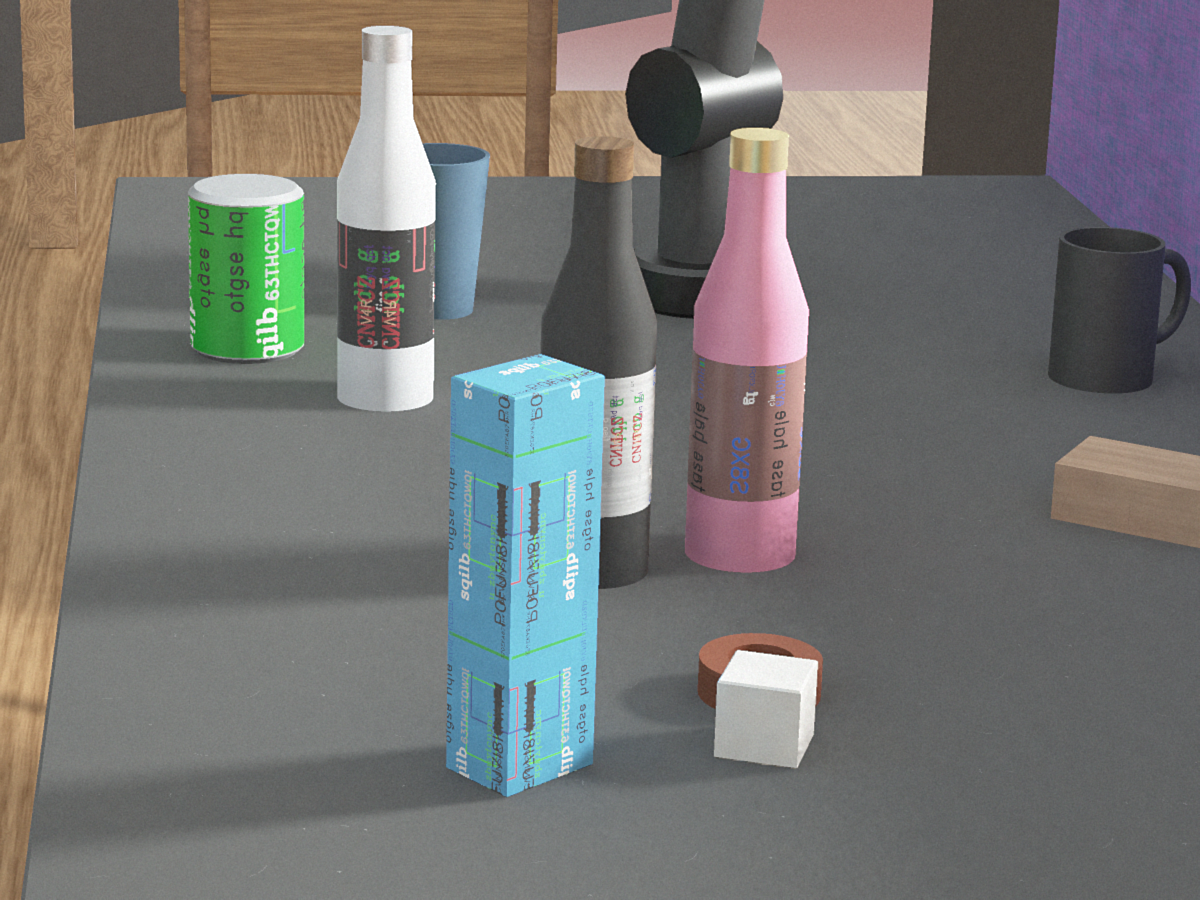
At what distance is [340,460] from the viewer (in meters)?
1.684

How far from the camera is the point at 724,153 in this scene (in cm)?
197.2

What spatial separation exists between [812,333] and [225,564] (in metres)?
0.577

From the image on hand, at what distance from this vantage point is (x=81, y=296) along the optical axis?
15.250 ft

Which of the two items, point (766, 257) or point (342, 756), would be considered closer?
point (342, 756)

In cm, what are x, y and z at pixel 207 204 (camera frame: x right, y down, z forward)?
(-25.0, -15.6, 182.7)

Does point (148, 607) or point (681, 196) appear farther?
point (681, 196)

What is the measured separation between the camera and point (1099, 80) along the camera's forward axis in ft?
7.515

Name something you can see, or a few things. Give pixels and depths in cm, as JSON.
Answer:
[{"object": "bottle", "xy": [748, 374], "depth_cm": 149.5}]

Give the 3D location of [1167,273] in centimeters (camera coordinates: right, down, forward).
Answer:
(42.1, -13.1, 213.2)

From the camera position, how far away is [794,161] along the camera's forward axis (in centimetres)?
571.1

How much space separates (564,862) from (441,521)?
1.360 feet

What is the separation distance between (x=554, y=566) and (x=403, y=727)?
135mm

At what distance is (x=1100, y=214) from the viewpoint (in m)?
2.293

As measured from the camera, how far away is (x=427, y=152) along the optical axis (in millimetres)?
1984

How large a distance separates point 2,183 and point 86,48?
533 mm

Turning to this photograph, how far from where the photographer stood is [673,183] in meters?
1.983

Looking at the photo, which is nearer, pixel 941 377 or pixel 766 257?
pixel 766 257
